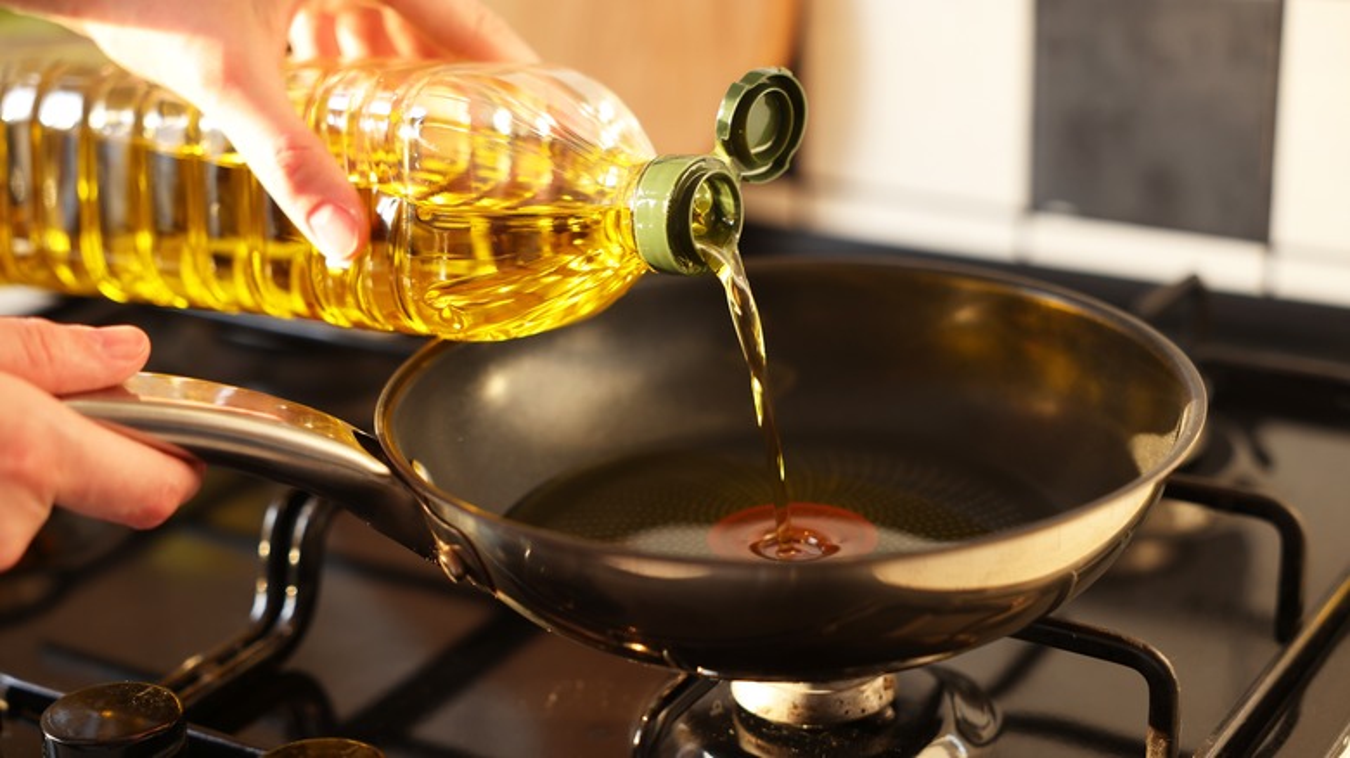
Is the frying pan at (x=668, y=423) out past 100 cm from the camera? no
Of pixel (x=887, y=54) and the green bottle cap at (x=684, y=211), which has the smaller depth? The closer one is the green bottle cap at (x=684, y=211).
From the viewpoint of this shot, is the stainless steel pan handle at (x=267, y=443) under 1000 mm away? yes
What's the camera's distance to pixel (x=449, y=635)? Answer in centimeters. Roughly 79.0 cm.
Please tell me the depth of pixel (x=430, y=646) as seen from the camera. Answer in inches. That's 30.9 in.
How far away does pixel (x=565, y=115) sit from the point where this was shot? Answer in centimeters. I'd estimate 74.8 cm.
